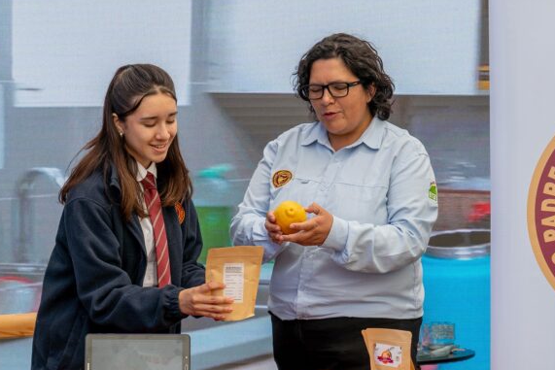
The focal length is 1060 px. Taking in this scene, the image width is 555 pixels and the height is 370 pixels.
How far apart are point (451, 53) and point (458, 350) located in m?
1.12

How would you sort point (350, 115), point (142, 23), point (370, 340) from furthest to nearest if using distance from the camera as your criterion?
point (142, 23)
point (350, 115)
point (370, 340)

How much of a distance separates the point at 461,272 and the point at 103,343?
2.27 m

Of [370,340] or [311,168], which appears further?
[311,168]

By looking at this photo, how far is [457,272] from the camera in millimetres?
4120

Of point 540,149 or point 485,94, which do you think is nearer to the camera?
point 540,149

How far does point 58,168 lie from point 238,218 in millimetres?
1565

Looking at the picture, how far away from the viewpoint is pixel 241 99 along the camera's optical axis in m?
4.10

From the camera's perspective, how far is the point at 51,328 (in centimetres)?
233

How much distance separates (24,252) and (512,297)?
235cm

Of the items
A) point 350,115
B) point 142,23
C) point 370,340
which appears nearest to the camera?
point 370,340

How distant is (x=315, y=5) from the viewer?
405 cm

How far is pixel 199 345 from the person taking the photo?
414cm

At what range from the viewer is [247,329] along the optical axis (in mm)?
4202

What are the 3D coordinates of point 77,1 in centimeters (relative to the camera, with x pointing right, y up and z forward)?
(-77, 70, 403)

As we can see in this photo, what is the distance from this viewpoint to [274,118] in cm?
411

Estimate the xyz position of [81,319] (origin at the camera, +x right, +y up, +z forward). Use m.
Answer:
(-0.42, -0.29, 2.30)

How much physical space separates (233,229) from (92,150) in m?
0.51

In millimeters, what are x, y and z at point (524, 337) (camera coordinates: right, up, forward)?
(521, -322, 2276)

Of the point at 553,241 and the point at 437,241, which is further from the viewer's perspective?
the point at 437,241

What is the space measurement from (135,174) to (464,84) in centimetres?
201

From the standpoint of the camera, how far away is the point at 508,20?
7.44 feet

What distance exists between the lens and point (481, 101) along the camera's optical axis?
408 cm
